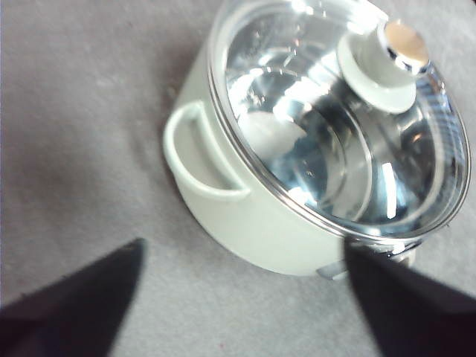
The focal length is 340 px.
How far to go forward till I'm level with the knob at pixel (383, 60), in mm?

roughly 110 millimeters

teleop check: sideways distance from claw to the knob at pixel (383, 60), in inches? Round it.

right 3 inches

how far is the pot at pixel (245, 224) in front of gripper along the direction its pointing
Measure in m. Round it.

roughly 0.10 meters

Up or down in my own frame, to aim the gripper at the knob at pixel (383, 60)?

up

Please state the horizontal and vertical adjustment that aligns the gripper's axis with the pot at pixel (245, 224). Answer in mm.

right 2 millimeters, down 45 millimeters

